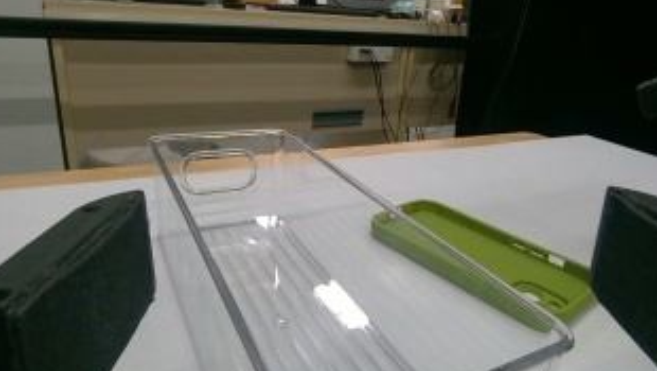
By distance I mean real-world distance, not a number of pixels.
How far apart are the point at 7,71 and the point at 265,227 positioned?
3.913ft

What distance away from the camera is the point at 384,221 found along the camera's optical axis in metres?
0.233

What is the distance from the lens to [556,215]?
1.394 ft

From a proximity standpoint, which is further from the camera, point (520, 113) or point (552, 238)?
point (520, 113)

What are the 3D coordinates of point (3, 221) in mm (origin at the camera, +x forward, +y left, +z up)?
(338, 243, -27)

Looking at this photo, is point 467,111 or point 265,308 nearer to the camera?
point 265,308

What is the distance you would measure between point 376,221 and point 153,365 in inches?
5.09

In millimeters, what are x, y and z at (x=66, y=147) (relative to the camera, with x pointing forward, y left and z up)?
(1340, 773, 113)

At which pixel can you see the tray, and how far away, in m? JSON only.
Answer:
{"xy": [297, 283], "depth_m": 0.290}

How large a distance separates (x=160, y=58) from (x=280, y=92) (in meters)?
0.411

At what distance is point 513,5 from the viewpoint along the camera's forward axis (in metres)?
1.465

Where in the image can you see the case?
(488, 259)

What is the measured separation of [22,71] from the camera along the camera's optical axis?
3.918 ft

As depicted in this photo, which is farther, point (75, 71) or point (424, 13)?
point (424, 13)

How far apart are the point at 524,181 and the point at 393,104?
134.5cm

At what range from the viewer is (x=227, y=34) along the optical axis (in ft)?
3.647

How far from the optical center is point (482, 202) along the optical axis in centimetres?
44.0

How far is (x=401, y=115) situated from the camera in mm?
1851

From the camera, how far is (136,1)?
4.744ft
